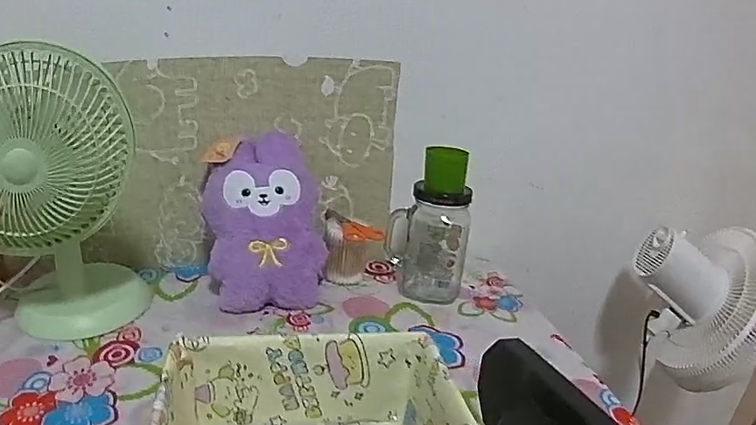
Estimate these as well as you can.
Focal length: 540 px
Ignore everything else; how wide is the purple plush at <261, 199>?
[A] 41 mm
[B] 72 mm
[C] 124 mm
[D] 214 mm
C
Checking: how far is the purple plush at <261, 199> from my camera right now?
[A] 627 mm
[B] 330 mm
A
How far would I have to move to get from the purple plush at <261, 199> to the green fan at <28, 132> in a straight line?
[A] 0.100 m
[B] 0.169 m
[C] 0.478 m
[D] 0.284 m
D
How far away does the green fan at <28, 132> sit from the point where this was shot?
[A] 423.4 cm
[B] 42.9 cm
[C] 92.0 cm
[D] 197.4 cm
B
